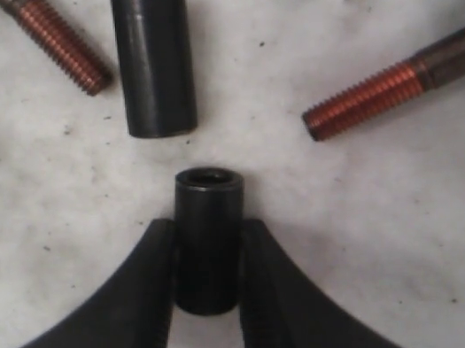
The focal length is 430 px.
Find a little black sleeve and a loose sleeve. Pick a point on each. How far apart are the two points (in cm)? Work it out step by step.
Little black sleeve: pixel (207, 204), depth ≈ 10.4 cm
Loose sleeve: pixel (154, 62), depth ≈ 10.0 cm
Difference across the image ≈ 3.6 cm
Depth difference = 10.4 - 10.0 = 0.4 cm
Distance = √(difference across the image² + depth difference²) = √(3.6² + 0.4²) = 3.6 cm
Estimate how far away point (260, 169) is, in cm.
11.7
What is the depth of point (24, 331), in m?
0.14
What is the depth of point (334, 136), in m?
0.11
